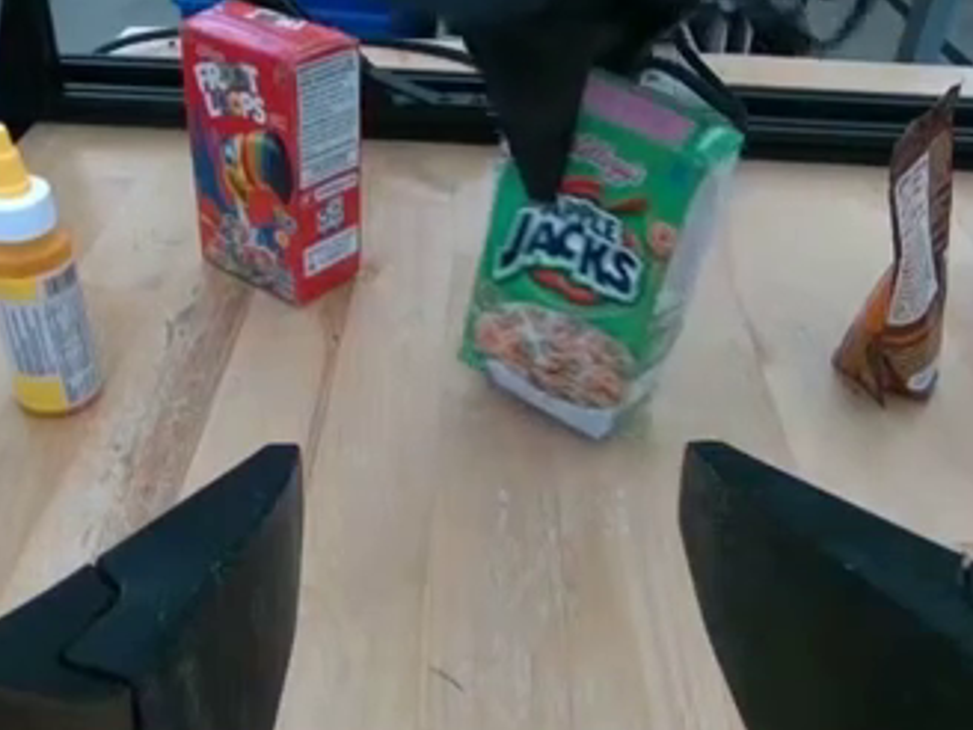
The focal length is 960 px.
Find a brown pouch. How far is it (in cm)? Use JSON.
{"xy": [897, 336], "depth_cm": 38.3}
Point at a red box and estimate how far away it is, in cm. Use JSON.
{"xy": [268, 69], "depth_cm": 40.0}
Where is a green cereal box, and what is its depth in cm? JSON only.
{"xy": [591, 256], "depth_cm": 35.3}
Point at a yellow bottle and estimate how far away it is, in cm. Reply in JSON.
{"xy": [25, 247], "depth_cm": 34.9}
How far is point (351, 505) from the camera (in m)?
0.354
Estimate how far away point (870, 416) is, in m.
0.399
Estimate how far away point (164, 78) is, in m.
0.650
